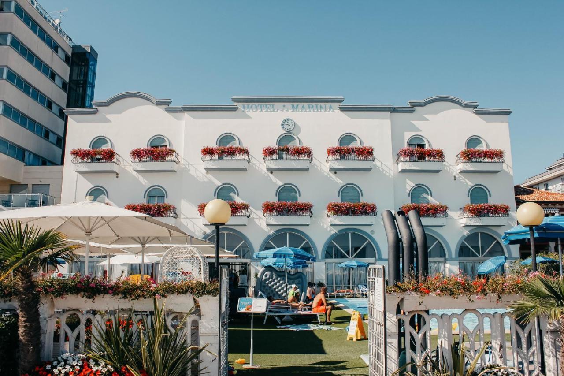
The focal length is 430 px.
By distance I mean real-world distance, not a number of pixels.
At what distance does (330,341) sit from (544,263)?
11.3 meters

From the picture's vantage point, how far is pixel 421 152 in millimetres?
23500

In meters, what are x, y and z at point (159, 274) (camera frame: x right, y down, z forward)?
(-1.95, 1.37, 6.77)

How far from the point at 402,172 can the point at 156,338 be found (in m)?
20.3

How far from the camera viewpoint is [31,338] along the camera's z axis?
17.9 ft

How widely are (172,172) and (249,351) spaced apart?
1609 centimetres

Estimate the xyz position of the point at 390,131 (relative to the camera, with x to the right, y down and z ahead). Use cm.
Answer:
(615, -319, 2419)

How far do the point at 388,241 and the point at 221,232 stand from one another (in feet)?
57.1

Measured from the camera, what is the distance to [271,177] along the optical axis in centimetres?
2359

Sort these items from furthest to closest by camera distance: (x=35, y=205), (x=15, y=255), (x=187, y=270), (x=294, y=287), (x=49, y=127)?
(x=49, y=127) → (x=35, y=205) → (x=294, y=287) → (x=187, y=270) → (x=15, y=255)

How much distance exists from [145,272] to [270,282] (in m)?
10.4

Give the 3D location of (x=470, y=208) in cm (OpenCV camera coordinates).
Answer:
(1003, 108, 2275)

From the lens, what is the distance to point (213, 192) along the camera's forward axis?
23375mm

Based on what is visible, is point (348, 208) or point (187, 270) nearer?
point (187, 270)

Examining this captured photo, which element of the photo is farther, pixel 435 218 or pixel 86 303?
pixel 435 218

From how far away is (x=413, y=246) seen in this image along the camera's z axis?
23.4ft

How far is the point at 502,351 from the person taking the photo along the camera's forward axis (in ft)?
19.5

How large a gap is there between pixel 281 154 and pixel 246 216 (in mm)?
3912

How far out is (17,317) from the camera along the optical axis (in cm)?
579

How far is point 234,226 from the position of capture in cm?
2303

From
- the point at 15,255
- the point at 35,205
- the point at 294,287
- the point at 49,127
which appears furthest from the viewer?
the point at 49,127

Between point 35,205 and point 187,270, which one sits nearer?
point 187,270

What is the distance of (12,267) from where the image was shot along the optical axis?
501 centimetres
